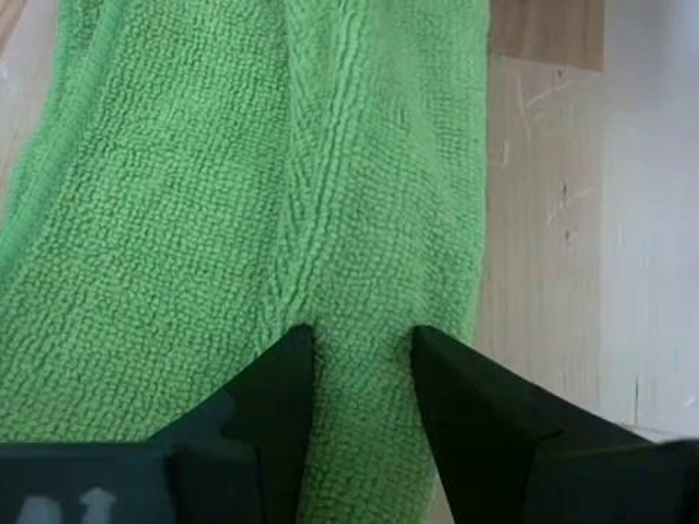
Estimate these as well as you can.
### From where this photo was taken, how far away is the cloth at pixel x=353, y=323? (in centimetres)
10.8 centimetres

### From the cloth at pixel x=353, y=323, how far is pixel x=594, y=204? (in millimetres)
75 millimetres

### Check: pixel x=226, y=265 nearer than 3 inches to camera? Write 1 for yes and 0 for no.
0

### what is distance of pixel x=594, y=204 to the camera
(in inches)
5.2 inches

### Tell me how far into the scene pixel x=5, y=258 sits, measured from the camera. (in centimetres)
10.7 centimetres

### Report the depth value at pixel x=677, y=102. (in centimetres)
14.2 centimetres

